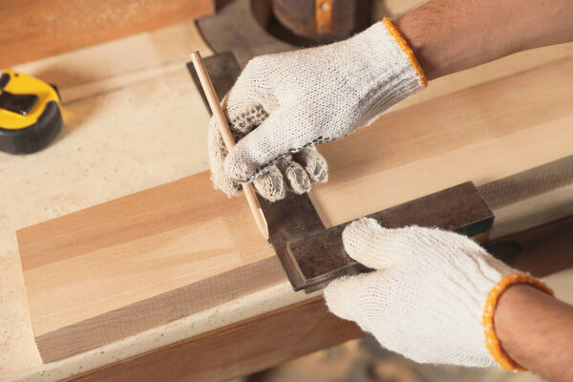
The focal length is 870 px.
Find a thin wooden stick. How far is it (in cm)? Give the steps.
Location: (227, 137)
Endpoints: (195, 52), (267, 239)
Size in pixels = sqrt((267 - 195)**2 + (239 - 52)**2) = 200 px
Physical size ~ 16.3 cm
Depth = focal length * physical size / size in pixels = 870 * 16.3 / 200 = 70.9 cm
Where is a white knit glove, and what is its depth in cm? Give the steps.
Location: (308, 107)
Endpoints: (213, 172), (404, 42)
Size in pixels = sqrt((404 - 213)**2 + (172 - 42)**2) = 231 px
Physical size ~ 18.6 cm
Depth = focal length * physical size / size in pixels = 870 * 18.6 / 231 = 70.1 cm
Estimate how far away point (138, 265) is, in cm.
72.2
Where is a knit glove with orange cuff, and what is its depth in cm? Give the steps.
Location: (426, 293)
Endpoints: (346, 249), (519, 368)
Size in pixels = sqrt((519 - 346)**2 + (368 - 249)**2) = 210 px
Physical size ~ 15.7 cm
Depth = focal length * physical size / size in pixels = 870 * 15.7 / 210 = 65.0 cm
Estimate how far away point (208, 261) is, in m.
0.724
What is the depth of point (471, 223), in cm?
69.4
